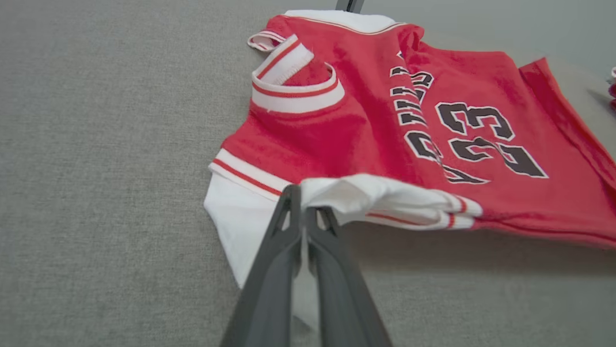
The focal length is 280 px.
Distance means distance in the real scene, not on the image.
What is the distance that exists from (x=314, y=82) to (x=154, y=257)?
153mm

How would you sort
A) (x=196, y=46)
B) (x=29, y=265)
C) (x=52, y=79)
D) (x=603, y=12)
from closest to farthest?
1. (x=29, y=265)
2. (x=52, y=79)
3. (x=196, y=46)
4. (x=603, y=12)

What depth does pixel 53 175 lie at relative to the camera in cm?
16.7

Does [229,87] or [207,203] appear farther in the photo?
[229,87]

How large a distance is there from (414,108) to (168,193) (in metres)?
0.186

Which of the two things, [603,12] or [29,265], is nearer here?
[29,265]

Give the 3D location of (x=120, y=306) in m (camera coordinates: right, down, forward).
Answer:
(-0.095, 0.068, 0.140)

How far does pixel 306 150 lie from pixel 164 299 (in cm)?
12.4

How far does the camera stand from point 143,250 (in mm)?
156

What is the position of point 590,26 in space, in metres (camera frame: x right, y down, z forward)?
(0.851, -0.443, 0.794)

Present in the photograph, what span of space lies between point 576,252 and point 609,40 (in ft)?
3.519

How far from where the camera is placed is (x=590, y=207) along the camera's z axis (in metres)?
0.234

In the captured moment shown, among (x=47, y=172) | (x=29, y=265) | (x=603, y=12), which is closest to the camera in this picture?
(x=29, y=265)

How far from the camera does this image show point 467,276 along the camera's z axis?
0.619ft

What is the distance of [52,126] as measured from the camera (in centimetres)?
18.6

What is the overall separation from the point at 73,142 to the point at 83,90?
5.3cm

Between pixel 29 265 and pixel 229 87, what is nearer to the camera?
pixel 29 265

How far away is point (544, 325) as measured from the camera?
181 mm

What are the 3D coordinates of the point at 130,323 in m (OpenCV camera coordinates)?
(-0.089, 0.075, 0.138)

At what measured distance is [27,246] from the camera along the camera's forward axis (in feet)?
0.469

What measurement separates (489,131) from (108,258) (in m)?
0.316

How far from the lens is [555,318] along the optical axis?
0.186m

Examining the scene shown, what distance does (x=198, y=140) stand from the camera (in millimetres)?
201
